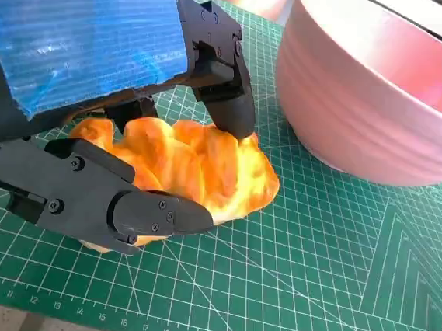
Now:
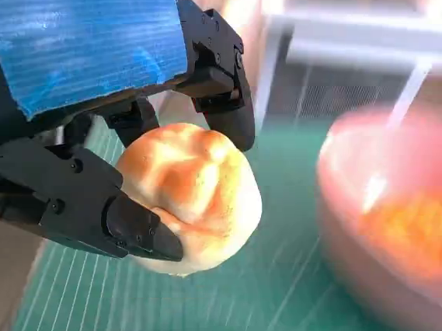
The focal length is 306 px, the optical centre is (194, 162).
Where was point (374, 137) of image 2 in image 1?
[363, 20]
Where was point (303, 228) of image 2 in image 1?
[268, 88]
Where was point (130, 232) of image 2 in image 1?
on the gripper
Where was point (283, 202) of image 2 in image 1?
[259, 67]
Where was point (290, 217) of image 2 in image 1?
[260, 78]
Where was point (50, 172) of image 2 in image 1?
on the gripper
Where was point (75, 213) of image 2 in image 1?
on the gripper
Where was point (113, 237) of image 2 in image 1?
on the gripper
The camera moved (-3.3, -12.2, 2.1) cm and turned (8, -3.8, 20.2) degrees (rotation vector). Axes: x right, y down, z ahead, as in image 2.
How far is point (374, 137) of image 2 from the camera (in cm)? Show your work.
Same point in image 1: (363, 20)
Lens distortion: small
With the camera's turn undone = (363, 20) rotated by (-8, 3.8, -20.2) degrees = (327, 14)
Shift in y = 14 − 137 = -123 px
Pixels from centre = 14 − 162 = -148 px
Depth = (focal length × move down − pixels from centre × move ahead) ÷ shift = (306 × (-12.2) − (-148) × 2.1) ÷ (-123) = (-3733.2 − (-310.8)) ÷ (-123) = -3422.4 ÷ (-123) = 27.8 cm
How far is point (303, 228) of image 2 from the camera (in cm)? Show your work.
Same point in image 1: (268, 88)
Lens distortion: small
With the camera's turn undone = (268, 88) rotated by (-8, 3.8, -20.2) degrees = (264, 106)
Shift in y = 106 − 228 = -122 px
Pixels from centre = 106 − 162 = -56 px
Depth = (focal length × move down − pixels from centre × move ahead) ÷ shift = (306 × (-12.2) − (-56) × 2.1) ÷ (-122) = (-3733.2 − (-117.6)) ÷ (-122) = -3615.6 ÷ (-122) = 29.6 cm
